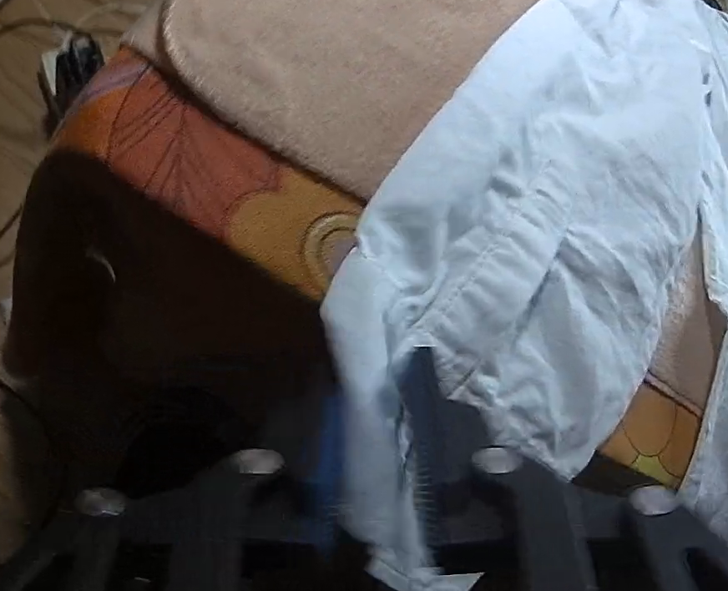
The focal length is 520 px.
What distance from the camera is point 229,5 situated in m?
0.153

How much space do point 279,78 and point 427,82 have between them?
0.198ft

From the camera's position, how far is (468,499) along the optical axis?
77 millimetres

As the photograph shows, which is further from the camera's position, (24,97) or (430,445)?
(24,97)

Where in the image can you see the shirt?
(596,194)

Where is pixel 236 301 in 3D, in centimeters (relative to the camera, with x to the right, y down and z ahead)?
(-3.7, 0.2, 15.0)

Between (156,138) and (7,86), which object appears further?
(7,86)

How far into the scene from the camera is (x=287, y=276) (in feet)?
0.446

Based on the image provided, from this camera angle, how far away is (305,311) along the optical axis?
0.469 feet

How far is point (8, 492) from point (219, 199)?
32.5cm

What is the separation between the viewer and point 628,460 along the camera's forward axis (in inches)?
6.86

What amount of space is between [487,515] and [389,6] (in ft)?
0.619

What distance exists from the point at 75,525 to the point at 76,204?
10.6 cm

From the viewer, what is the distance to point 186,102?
13.6 centimetres

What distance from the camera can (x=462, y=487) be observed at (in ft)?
0.258

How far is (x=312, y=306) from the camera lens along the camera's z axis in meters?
0.141

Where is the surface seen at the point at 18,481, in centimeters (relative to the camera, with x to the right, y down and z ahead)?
(-25.1, 14.6, 30.2)

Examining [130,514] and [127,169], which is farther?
[127,169]
